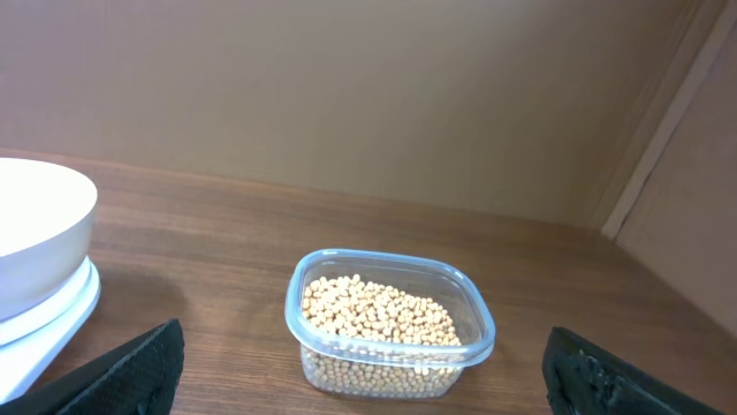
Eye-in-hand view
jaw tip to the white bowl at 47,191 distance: 36 cm
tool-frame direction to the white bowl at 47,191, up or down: down
